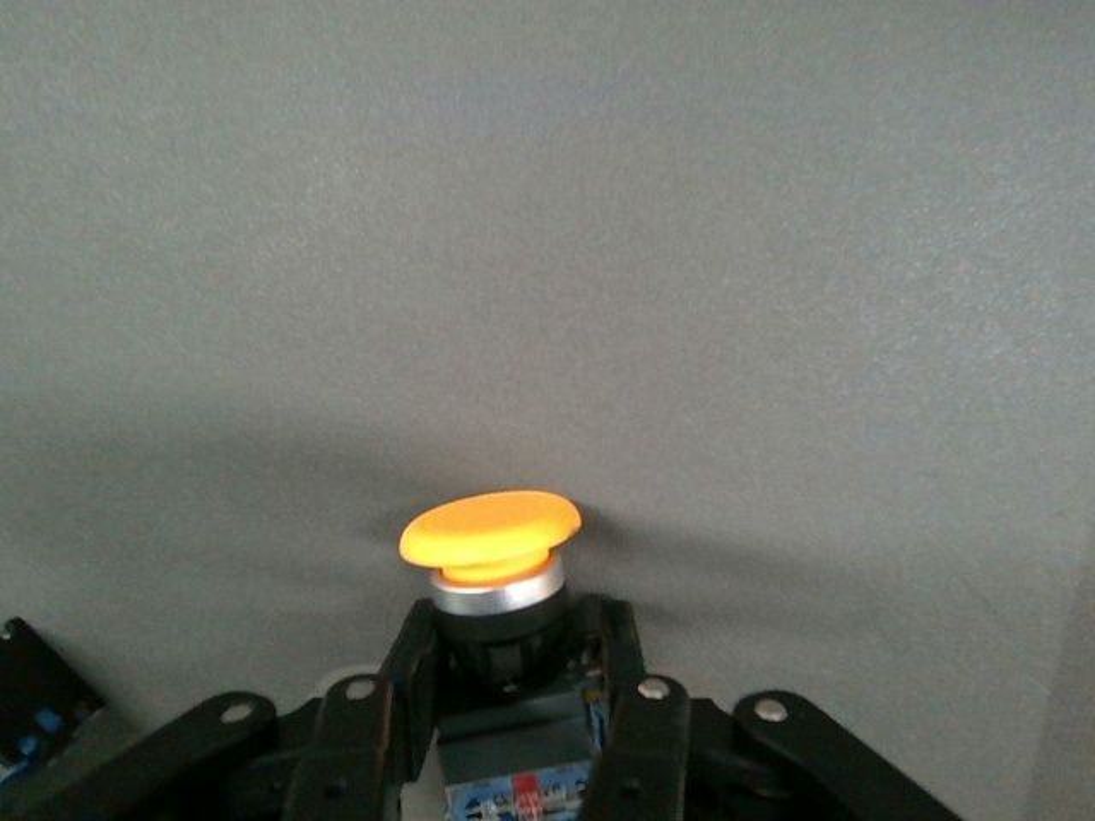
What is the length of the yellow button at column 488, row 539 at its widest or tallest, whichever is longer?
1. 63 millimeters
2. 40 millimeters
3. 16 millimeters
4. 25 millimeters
2
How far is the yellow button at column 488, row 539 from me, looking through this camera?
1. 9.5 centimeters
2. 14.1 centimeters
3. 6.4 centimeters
2
